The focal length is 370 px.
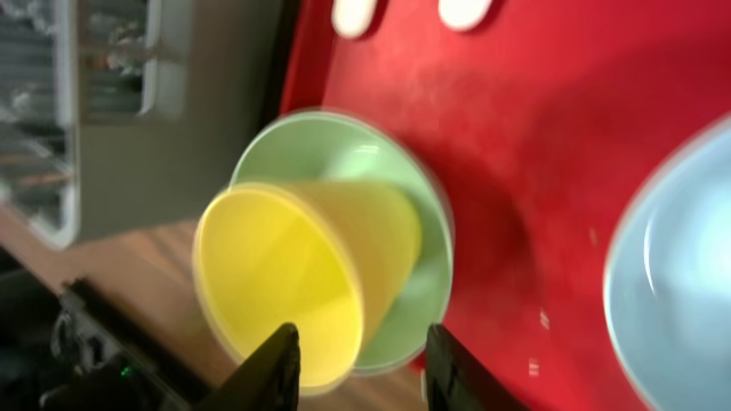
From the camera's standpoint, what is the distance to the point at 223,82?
200 mm

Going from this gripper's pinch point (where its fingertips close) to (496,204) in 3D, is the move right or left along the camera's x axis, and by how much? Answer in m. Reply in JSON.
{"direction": "right", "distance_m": 0.062}

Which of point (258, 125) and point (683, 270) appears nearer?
point (683, 270)

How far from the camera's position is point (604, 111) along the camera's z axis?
145mm

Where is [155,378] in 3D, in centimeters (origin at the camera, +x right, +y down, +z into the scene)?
(-18.0, 15.3, 32.1)

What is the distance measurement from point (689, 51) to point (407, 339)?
5.93 inches

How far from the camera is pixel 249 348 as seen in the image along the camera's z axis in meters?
0.14

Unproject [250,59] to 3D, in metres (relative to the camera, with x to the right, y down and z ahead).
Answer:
(-0.062, -0.081, 0.207)

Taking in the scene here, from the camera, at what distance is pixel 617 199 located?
0.488 feet

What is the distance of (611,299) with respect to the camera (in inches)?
4.56

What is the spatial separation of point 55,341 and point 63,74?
0.41m

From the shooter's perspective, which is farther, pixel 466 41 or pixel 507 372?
pixel 507 372

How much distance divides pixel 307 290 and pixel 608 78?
0.15m

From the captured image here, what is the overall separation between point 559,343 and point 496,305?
3.1 cm

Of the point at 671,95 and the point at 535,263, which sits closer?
the point at 671,95

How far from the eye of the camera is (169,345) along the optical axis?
34.4cm

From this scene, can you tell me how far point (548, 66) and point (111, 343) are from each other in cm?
41.4

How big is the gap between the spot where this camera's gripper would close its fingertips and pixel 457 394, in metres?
0.03

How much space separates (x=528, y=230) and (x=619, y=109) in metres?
0.06

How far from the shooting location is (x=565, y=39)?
146 millimetres

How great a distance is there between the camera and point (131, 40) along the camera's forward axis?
15.8 cm

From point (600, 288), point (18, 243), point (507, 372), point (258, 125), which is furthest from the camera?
point (18, 243)

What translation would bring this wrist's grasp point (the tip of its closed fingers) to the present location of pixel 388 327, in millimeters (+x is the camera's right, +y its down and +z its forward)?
(13, 22, 77)

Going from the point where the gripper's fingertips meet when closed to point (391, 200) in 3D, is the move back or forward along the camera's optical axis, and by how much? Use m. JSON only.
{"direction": "forward", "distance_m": 0.060}

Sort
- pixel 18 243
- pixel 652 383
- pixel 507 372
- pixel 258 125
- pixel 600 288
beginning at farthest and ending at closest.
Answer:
pixel 18 243 → pixel 258 125 → pixel 507 372 → pixel 600 288 → pixel 652 383

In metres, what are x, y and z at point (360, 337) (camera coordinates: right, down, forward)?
(-0.001, 0.041, 0.114)

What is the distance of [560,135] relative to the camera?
0.15 metres
